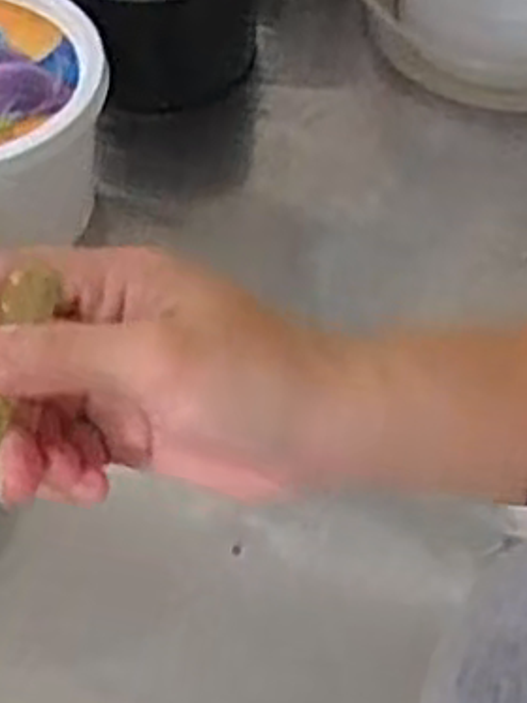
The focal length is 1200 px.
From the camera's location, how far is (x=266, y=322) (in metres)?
0.34

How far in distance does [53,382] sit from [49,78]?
0.39 m

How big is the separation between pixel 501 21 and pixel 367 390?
529 millimetres

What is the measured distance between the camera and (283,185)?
2.740 feet

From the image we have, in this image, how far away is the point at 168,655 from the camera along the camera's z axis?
1.936 feet

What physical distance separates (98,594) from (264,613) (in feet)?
0.26

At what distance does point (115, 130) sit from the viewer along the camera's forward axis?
0.85 meters

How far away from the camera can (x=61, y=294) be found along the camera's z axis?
357 mm

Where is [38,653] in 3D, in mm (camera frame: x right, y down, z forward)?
(-106, 142, 591)

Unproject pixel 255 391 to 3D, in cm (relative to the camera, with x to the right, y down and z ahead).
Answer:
(-0.2, 1.1, 34.4)

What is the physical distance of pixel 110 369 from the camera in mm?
338

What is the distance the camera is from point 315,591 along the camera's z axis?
0.59 meters

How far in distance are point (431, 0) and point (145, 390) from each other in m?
0.55

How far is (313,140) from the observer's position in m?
0.84

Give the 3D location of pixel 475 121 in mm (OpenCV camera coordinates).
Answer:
(153, -167, 847)

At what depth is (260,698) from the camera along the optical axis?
58.9 centimetres
